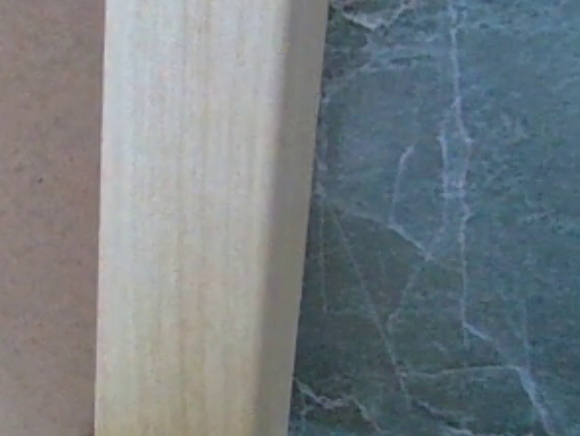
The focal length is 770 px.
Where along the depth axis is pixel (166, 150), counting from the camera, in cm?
8.1cm.
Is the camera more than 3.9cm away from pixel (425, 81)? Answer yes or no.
Yes
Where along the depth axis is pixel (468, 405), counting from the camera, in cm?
Approximately 10.3cm.
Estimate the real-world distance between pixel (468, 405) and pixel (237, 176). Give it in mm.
The distance is about 46mm.
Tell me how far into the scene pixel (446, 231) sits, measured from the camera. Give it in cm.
9.8cm from the camera.
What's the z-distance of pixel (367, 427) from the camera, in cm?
It's roughly 10.6cm from the lens.
